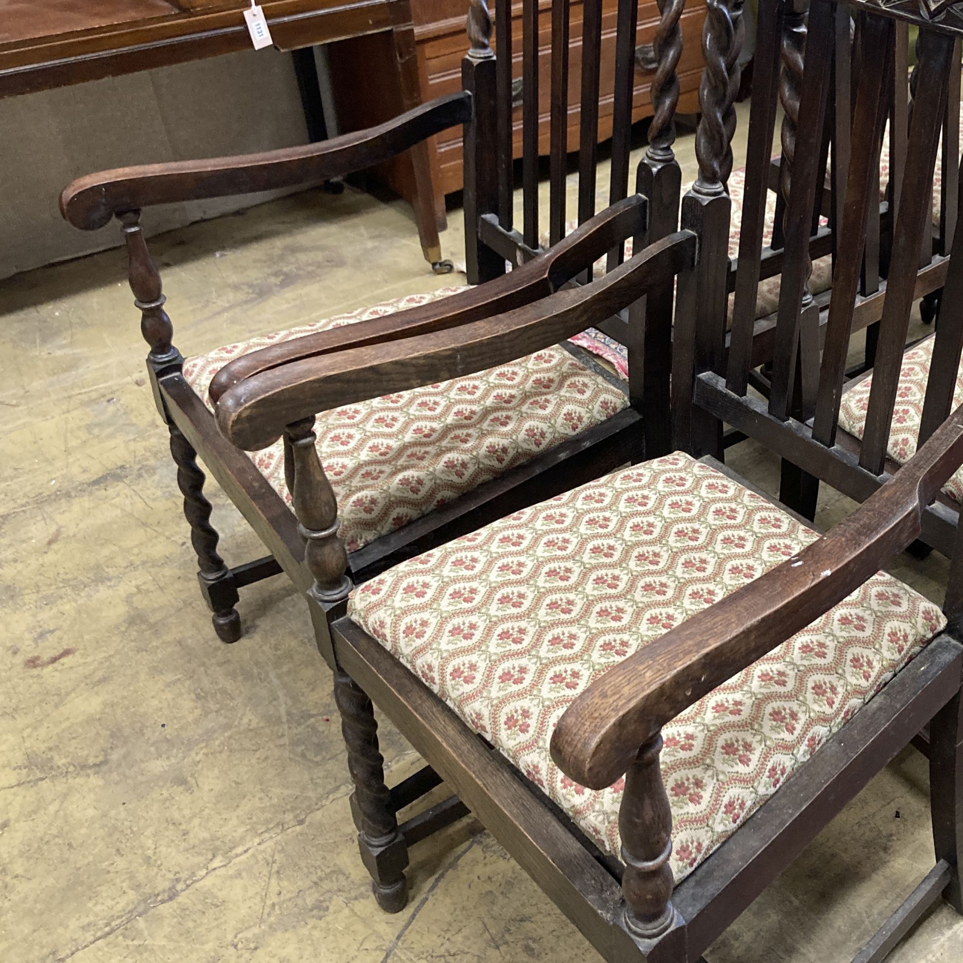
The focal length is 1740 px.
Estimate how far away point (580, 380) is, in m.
2.061
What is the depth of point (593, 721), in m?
1.357
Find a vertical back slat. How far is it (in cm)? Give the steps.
Pixel: (906, 241)
Opposite edges: (872, 470), (937, 36)
Span in pixels = sqrt((937 - 872)^2 + (470 - 36)^2) = 439 px
Actual span ≈ 41.9 cm
Depth = focal length * actual span / span in pixels = 1740 * 41.9 / 439 = 166.1 cm
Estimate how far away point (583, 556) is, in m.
1.738
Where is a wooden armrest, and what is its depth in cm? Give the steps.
Pixel: (438, 352)
Opposite edges: (219, 427), (694, 255)
Span in pixels = sqrt((694 - 219)^2 + (427 - 255)^2) = 505 px
Actual span ≈ 50.0 cm
Depth = focal length * actual span / span in pixels = 1740 * 50.0 / 505 = 172.3 cm
